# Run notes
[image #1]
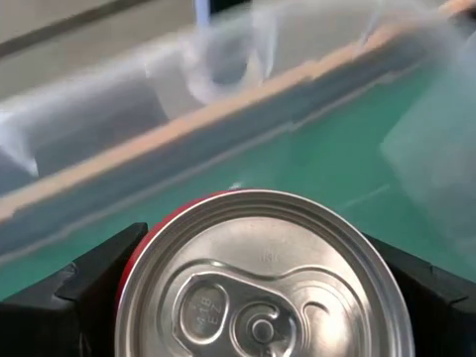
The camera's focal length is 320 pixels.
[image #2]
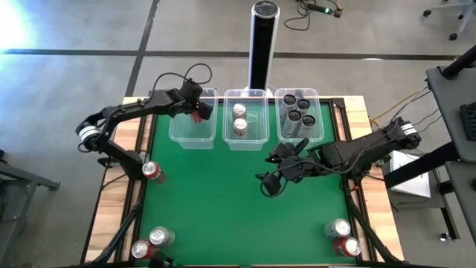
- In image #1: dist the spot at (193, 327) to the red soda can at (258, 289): 1.7 cm
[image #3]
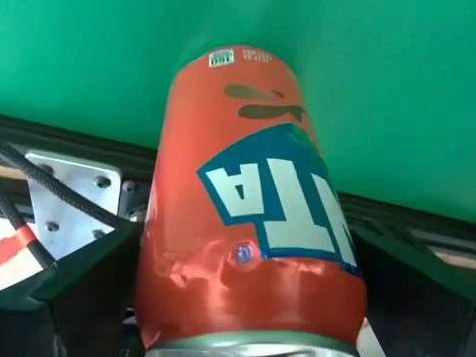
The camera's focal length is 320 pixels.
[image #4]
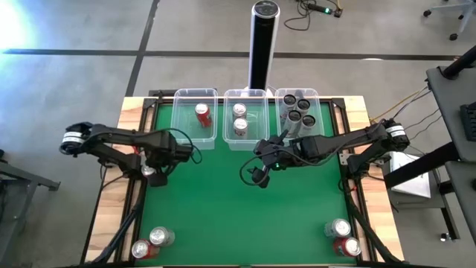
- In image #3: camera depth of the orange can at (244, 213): 7.7 cm
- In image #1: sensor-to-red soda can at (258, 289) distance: 7.3 cm
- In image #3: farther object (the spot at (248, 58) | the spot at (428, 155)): The spot at (428, 155)
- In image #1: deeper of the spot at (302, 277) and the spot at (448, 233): The spot at (448, 233)
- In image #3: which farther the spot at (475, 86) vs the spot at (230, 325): The spot at (475, 86)
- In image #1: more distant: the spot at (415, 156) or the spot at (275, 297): The spot at (415, 156)
